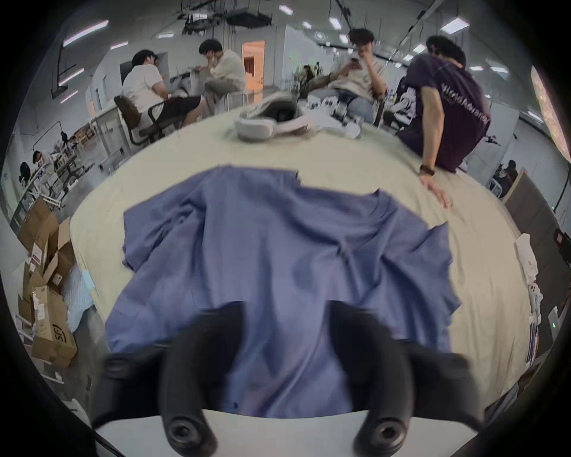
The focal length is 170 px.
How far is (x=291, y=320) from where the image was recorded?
0.139 meters

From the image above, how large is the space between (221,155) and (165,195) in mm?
187

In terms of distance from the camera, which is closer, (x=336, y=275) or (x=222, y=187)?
(x=336, y=275)

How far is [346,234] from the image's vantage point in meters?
0.209

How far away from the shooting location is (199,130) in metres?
0.508

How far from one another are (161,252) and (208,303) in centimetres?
8.1

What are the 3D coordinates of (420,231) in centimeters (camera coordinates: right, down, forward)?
(23.0, 0.4, 23.0)

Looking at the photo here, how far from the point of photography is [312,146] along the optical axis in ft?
1.373

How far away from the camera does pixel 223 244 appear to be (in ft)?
0.612

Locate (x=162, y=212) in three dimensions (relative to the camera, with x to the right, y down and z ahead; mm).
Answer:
(-181, -24, 205)

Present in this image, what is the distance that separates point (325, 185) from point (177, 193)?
259 millimetres

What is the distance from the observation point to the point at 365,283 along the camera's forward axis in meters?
0.173

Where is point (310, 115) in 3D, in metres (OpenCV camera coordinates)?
(0.076, -0.357, 0.451)

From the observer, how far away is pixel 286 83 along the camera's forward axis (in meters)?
4.640

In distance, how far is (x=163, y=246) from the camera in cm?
16.3

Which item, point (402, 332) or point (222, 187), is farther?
point (222, 187)

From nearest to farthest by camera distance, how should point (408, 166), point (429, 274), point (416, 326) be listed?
1. point (416, 326)
2. point (429, 274)
3. point (408, 166)

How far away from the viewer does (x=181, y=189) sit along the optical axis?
0.780ft

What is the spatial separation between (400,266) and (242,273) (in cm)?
19.1

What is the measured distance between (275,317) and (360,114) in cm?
117.1

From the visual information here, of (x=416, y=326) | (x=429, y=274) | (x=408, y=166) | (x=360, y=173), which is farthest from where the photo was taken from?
(x=408, y=166)

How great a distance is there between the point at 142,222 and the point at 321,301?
0.261 m
